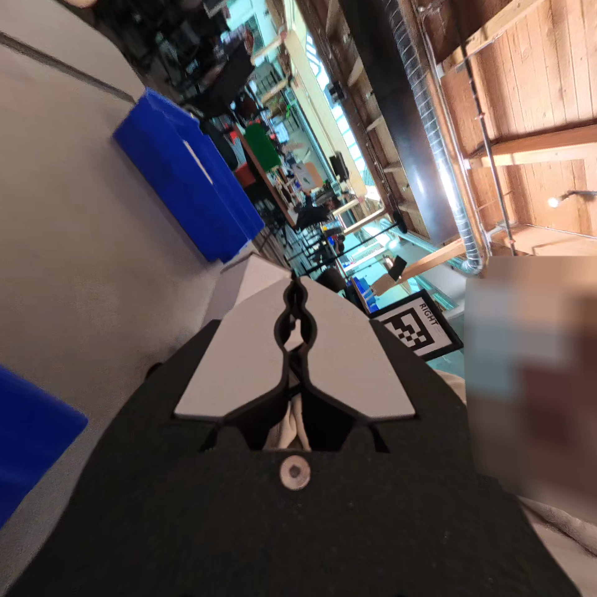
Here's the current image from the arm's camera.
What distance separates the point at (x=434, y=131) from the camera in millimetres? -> Around 3221 mm.
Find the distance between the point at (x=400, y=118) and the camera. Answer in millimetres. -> Roughly 3570 mm.
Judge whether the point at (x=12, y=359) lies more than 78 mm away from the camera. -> yep
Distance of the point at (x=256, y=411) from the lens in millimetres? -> I'd say 66 mm.
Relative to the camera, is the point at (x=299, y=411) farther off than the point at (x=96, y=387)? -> yep
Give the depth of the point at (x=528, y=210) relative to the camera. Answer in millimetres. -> Roughly 3409 mm.
